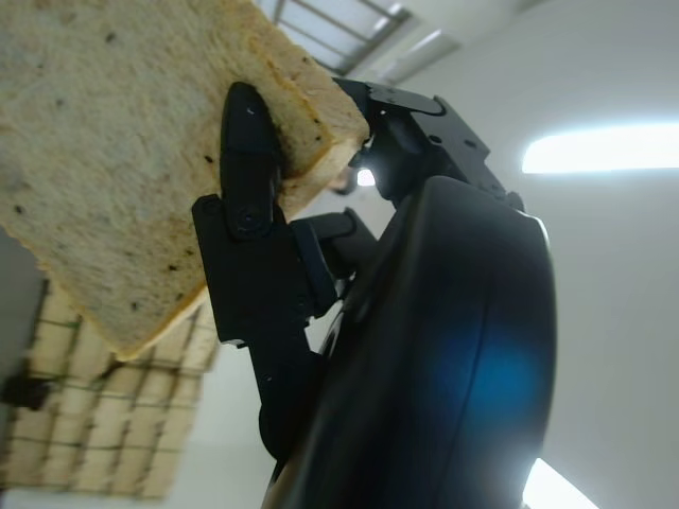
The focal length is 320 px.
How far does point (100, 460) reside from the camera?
280.9 centimetres

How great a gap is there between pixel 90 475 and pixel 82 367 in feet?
3.546

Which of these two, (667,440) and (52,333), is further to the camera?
(52,333)

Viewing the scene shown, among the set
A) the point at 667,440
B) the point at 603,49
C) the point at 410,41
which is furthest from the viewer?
the point at 410,41

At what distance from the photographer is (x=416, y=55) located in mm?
3294

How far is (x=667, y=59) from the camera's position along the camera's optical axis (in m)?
1.534

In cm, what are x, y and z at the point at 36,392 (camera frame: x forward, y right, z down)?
(245.7, -231.6, 111.9)

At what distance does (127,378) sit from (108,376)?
0.491 ft

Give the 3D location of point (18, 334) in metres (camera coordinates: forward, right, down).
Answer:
(2.355, -2.353, 0.631)

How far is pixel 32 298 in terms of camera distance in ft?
7.712

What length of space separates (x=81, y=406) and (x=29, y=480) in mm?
801

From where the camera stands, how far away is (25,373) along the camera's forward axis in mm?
2434

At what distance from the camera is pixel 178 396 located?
305.8 cm

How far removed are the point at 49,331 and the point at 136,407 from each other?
1.005 meters

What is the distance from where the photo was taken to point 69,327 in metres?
2.505

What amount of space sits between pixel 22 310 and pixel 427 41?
4144 millimetres

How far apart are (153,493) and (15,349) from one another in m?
1.849

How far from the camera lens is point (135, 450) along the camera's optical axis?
9.615 feet

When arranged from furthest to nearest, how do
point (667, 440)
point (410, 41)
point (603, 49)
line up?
point (410, 41) > point (603, 49) > point (667, 440)

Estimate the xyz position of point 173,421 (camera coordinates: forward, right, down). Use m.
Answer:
(3.041, -1.502, 1.631)

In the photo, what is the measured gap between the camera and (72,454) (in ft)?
8.875

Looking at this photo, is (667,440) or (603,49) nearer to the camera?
(667,440)
